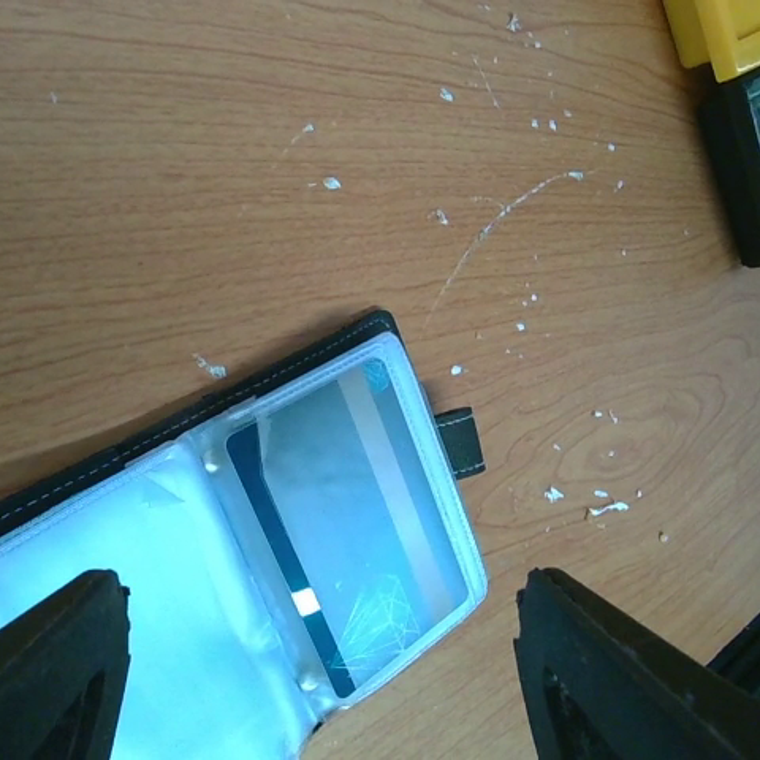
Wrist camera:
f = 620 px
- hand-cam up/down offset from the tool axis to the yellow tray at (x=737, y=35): up by 9.9 cm
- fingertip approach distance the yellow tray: 26.2 cm
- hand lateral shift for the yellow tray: right by 19.6 cm
